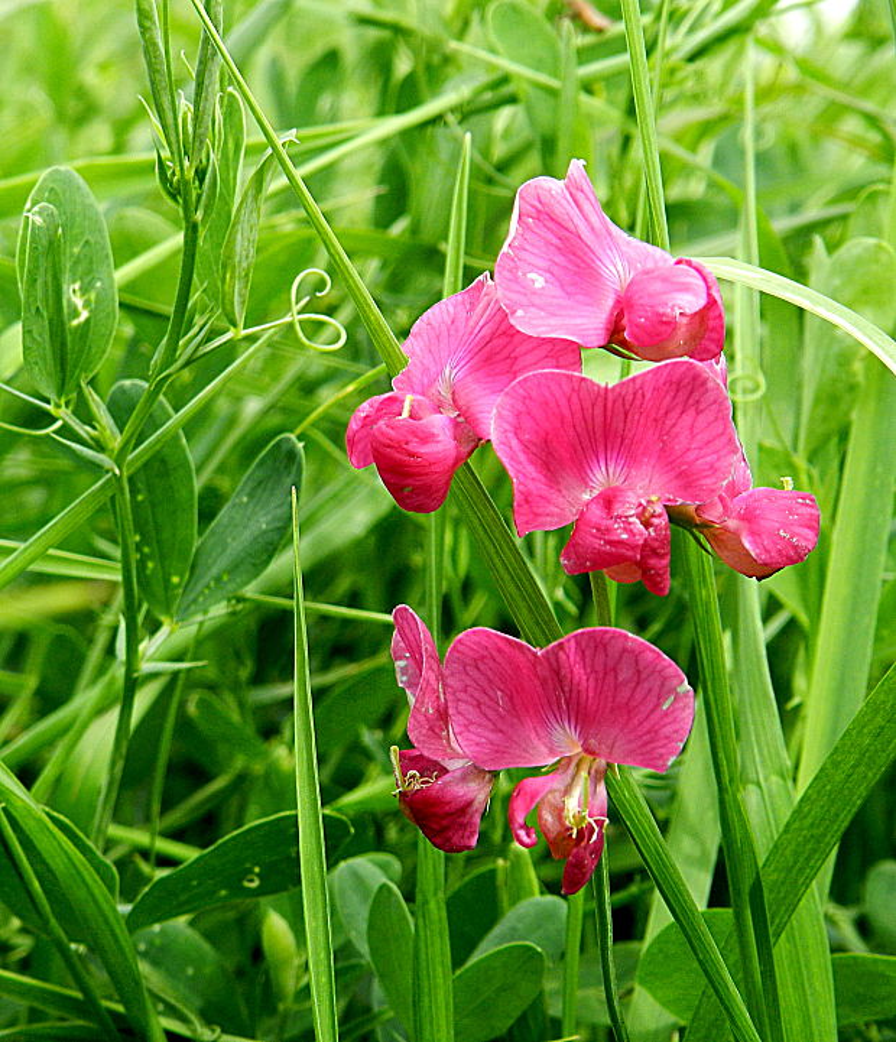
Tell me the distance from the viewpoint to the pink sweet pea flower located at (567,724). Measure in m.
Estimated at 0.140 m.
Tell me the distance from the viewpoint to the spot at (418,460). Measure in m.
Estimated at 0.138 m.
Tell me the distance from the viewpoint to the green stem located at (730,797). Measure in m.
Estimated at 0.148 m.
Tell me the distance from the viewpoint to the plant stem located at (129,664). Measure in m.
Estimated at 0.172 m.
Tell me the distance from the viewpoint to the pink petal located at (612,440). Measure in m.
Estimated at 0.136 m.
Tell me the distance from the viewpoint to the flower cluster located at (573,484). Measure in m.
Estimated at 0.138 m.
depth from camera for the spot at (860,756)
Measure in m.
About 0.147 m from the camera.
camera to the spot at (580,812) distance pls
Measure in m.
It's roughly 0.139 m from the lens.
